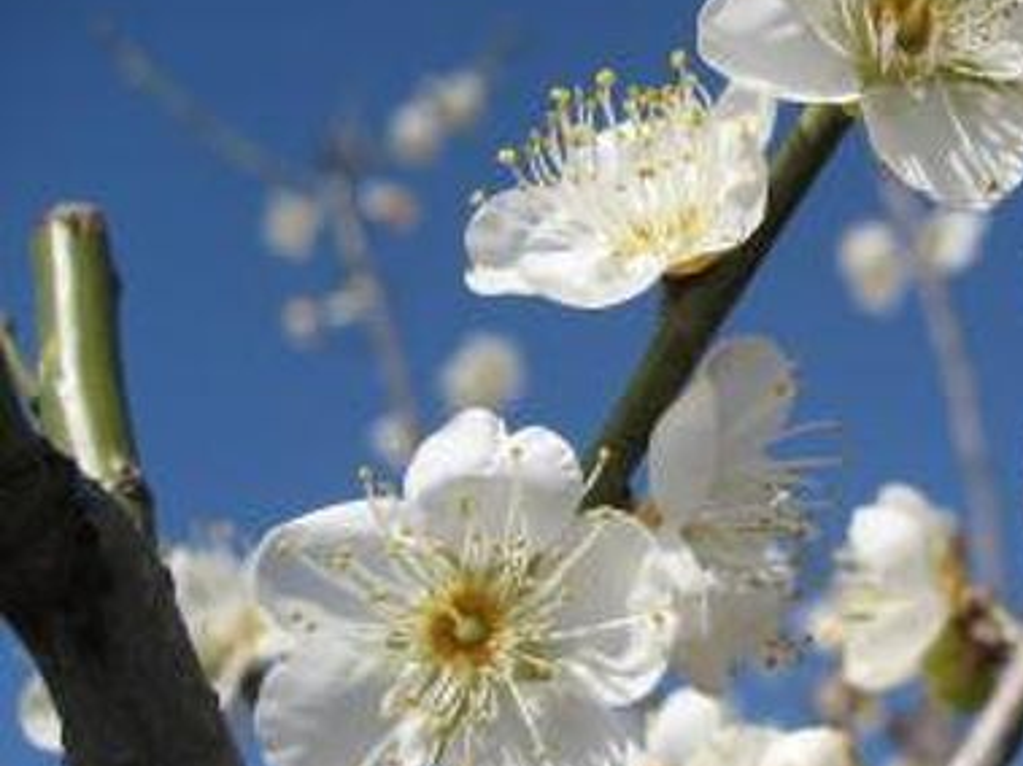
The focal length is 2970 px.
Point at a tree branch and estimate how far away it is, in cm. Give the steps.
Pixel: (705, 311)
Opposite edges: (587, 503), (835, 106)
Span in pixels = √((835 - 587)² + (503 - 106)²) = 468 px
Physical span ≈ 2.6 cm
Distance from the camera = focal length × physical span / span in pixels = 2970 × 2.6 / 468 = 16.5 cm
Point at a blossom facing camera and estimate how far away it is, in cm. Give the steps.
Pixel: (462, 637)
Opposite edges: (263, 751), (646, 529)
Span in pixels = √((646 - 263)² + (751 - 529)²) = 443 px
Physical span ≈ 2.6 cm
Distance from the camera = focal length × physical span / span in pixels = 2970 × 2.6 / 443 = 17.4 cm
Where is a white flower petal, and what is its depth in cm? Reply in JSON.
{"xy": [954, 138], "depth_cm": 17.8}
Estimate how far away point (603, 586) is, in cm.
17.6
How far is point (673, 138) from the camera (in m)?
0.189
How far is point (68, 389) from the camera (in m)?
0.166
